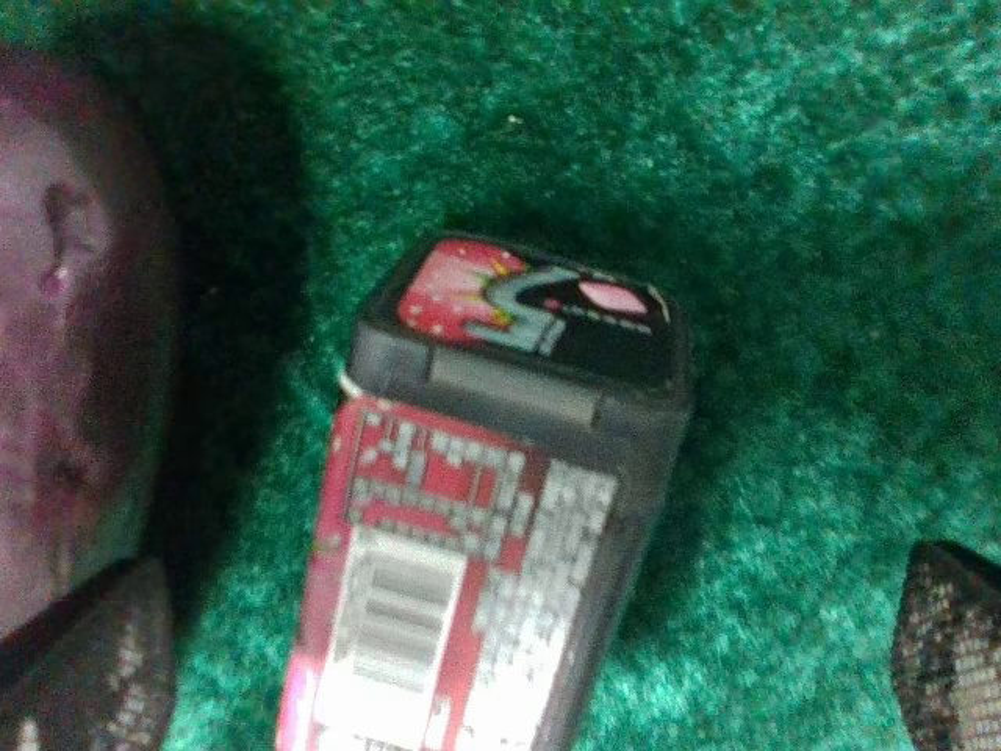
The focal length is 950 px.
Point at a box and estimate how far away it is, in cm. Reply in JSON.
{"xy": [501, 518], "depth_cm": 11.3}
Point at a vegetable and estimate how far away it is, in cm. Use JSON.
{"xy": [63, 360], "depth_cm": 11.7}
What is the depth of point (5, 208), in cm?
11.0
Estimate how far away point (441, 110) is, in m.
0.139
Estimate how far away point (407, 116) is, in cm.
14.0
